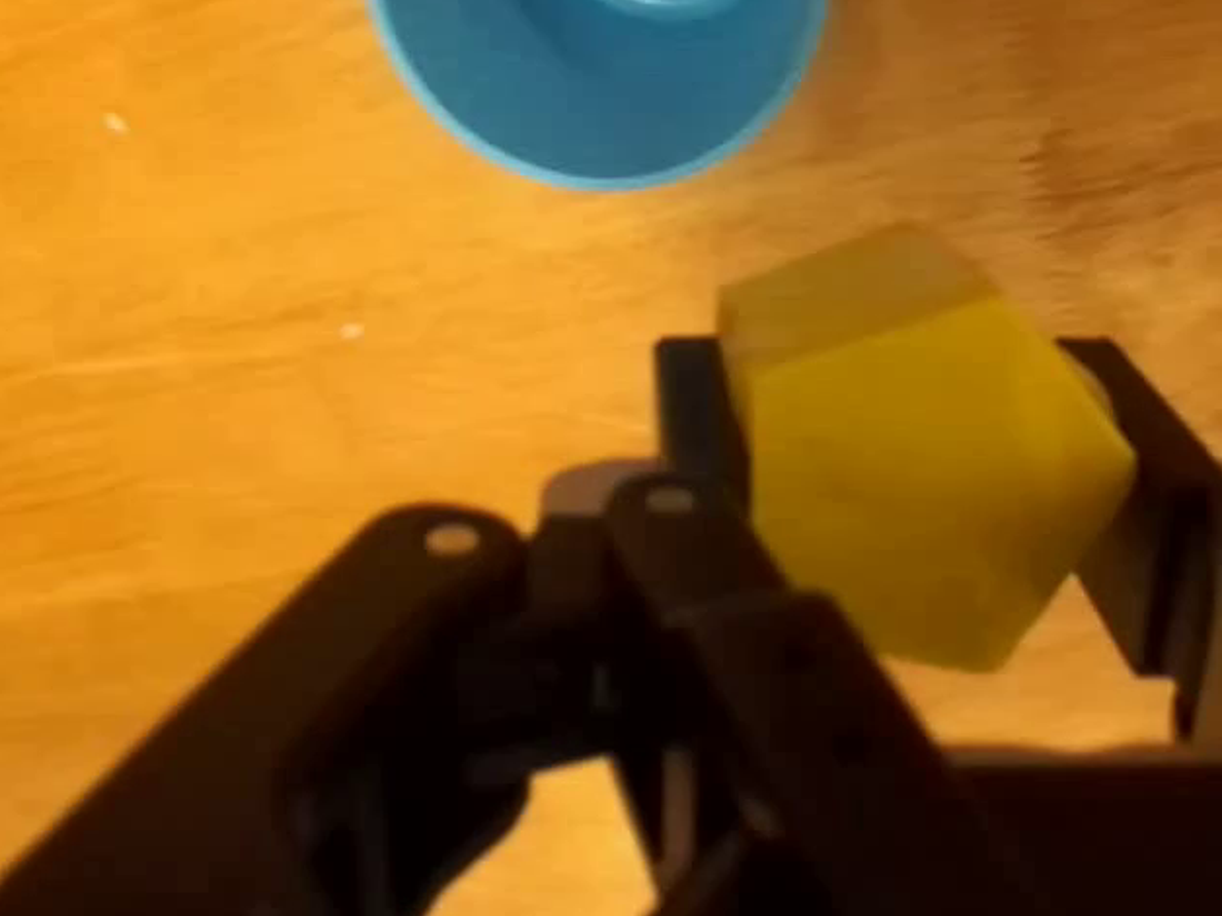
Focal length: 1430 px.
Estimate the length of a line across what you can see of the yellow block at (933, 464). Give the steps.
True size ≈ 5.1 cm
Endpoints: (727, 288), (1065, 577)
Apparent size = √((1065 - 727)² + (577 - 288)²) = 445 px
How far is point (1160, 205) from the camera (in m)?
0.329
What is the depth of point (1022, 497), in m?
0.143
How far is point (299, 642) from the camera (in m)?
0.104
